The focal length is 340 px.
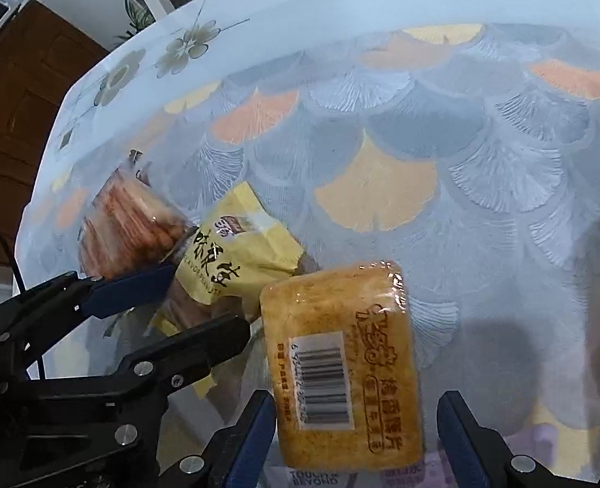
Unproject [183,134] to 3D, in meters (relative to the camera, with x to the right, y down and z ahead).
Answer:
(-0.082, -0.078, 0.218)

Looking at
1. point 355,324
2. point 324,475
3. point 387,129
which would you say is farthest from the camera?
point 387,129

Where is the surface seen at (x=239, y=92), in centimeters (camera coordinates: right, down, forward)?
(-4.4, -10.6, 21.6)

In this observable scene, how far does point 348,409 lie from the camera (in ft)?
0.335

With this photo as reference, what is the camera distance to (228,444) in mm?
80

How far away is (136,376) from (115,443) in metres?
0.028

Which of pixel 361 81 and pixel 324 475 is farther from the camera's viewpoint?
pixel 361 81

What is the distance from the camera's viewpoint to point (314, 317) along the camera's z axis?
0.376ft

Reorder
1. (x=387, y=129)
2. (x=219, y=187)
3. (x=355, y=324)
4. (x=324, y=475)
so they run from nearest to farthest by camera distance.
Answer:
(x=355, y=324) → (x=324, y=475) → (x=387, y=129) → (x=219, y=187)

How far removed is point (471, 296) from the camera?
0.415ft

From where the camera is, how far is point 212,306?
14.0 cm

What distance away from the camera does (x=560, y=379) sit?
4.00 inches

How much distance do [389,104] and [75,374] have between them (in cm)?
28.6

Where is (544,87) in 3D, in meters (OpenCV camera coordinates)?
(0.126, -0.095, 0.137)

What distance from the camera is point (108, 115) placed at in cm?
30.3

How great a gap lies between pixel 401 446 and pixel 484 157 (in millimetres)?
129

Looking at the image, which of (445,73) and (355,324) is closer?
(355,324)

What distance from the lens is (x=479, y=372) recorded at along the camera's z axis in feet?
0.384

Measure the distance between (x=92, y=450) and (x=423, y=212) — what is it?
150 millimetres

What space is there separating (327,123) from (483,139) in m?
0.079

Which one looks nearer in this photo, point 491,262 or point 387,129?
point 491,262

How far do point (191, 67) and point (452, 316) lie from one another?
0.284 metres

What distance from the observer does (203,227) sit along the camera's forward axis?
0.512 feet
